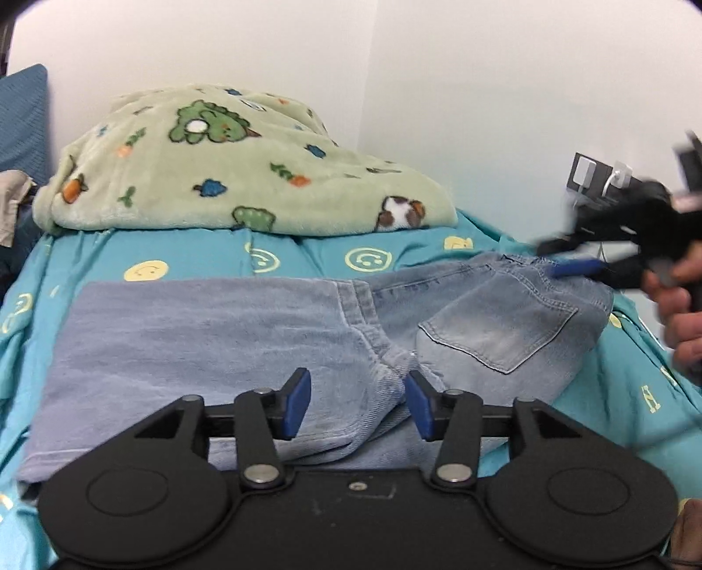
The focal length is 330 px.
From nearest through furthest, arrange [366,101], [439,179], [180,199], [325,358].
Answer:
[325,358] → [180,199] → [439,179] → [366,101]

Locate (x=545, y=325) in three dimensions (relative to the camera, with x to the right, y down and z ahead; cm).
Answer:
(19.8, 2.7, 30.7)

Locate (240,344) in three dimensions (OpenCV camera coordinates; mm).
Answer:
(-94, 36, 245)

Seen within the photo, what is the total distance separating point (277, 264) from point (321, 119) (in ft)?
3.15

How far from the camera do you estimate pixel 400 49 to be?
908 mm

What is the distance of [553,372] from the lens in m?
0.26

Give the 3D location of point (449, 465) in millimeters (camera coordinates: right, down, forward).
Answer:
(19, 36, 62)

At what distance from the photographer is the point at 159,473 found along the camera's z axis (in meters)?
0.05

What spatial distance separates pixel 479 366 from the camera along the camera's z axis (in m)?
0.27

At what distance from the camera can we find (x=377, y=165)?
791mm

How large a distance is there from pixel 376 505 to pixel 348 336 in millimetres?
219

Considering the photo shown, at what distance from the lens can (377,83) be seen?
1078mm

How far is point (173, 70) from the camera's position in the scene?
772 millimetres

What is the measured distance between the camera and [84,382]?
162mm

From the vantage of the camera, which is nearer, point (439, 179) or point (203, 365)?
point (203, 365)

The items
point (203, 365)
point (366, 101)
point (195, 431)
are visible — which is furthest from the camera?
point (366, 101)

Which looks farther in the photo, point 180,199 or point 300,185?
point 300,185

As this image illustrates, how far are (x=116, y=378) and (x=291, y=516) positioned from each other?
0.662 ft

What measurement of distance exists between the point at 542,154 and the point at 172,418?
790 mm

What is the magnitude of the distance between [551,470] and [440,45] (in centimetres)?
109.8

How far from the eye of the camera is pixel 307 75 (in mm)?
1020

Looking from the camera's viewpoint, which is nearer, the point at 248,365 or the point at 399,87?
the point at 248,365

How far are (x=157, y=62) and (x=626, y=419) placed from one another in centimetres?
144.2
